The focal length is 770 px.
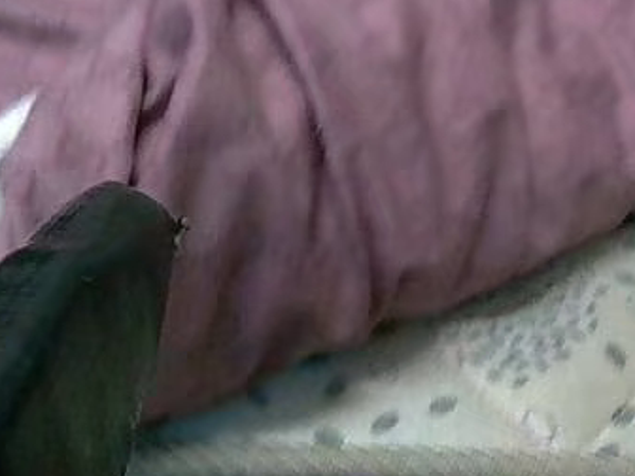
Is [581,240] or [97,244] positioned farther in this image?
[581,240]

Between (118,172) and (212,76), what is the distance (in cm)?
3.2

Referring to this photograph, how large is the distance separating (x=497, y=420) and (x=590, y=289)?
62 millimetres

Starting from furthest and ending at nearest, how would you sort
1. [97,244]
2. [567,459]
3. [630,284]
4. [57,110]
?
1. [630,284]
2. [567,459]
3. [57,110]
4. [97,244]

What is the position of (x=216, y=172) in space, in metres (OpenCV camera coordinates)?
(-0.023, -0.015, 0.176)

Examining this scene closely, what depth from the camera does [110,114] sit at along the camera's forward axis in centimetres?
17.1

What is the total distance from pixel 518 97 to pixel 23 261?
0.184m

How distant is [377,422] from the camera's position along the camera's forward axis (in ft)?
0.712

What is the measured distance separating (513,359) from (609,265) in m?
0.057

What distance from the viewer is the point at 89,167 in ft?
0.542

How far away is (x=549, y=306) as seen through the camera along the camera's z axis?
9.74 inches

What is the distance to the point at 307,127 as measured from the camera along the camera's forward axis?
0.189 meters

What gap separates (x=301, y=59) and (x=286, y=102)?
1.3 cm

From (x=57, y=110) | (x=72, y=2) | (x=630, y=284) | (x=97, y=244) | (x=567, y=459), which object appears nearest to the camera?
(x=97, y=244)

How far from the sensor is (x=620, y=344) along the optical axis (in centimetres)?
23.8

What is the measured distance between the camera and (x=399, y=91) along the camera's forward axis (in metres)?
0.204

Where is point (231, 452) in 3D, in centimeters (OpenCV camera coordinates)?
(-2.2, 5.6, 20.7)

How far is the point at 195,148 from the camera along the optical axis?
6.83 inches

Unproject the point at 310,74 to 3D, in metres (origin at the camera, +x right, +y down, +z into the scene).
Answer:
(-0.001, -0.041, 0.190)

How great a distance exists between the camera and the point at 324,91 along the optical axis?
192 millimetres

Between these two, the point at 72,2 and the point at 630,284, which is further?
the point at 72,2

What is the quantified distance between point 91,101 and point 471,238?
0.109 meters

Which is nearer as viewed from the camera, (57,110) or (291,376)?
(57,110)
